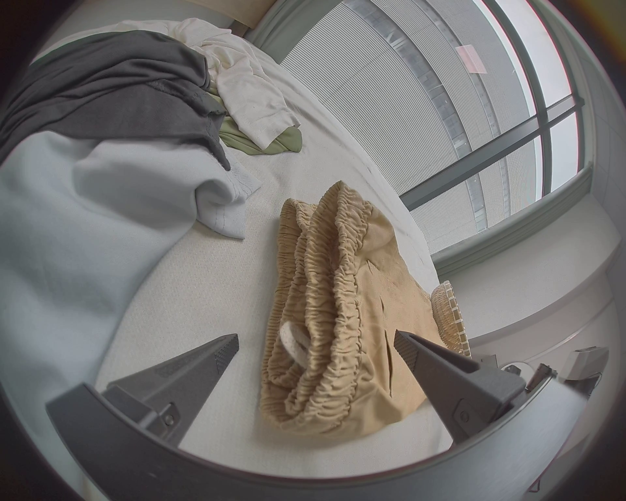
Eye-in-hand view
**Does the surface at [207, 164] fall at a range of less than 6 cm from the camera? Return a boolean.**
false

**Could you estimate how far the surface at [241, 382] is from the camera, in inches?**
3.0 in

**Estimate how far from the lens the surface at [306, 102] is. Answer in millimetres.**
423 mm

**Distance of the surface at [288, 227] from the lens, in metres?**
0.130 m

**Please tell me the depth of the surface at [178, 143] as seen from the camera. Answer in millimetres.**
73 mm

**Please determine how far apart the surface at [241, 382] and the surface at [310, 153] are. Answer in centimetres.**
30.7 cm

